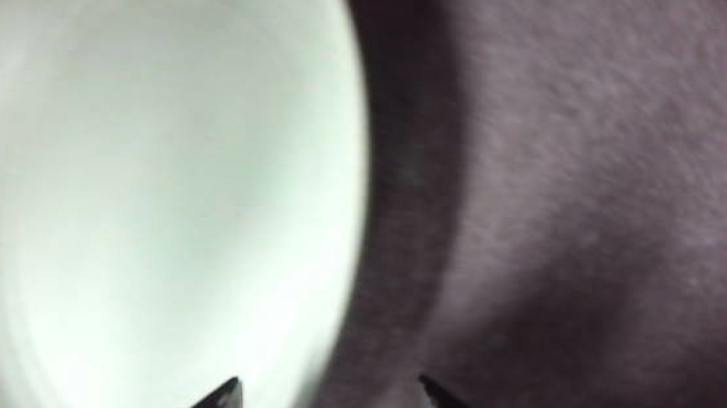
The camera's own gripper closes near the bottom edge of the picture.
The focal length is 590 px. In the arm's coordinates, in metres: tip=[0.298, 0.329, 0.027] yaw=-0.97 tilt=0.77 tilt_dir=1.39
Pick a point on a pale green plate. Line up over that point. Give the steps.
Pale green plate: at (135, 213)
Spot straight below the gripper: (370, 389)
Offset right in the picture ≈ -0.091 m
Offset up in the picture ≈ 0.056 m
Picture right, in the arm's axes = (cos(yaw), sin(yaw)) = (cos(-0.97), sin(-0.97)) = (0.565, -0.825)
Picture up, in the arm's axes = (-sin(yaw), cos(yaw)) = (0.825, 0.565)
Move = offset right × picture right + offset up × picture up = -0.091 × (0.565, -0.825) + 0.056 × (0.825, 0.565) = (-0.005, 0.107) m
New position = tip + move = (0.298, 0.329) + (-0.005, 0.107) = (0.293, 0.436) m
Distance to move = √((-0.005)² + 0.107²) = 0.107 m
Lined up to begin with (within 0.02 m)? 0.107 ≥ 0.02, so no
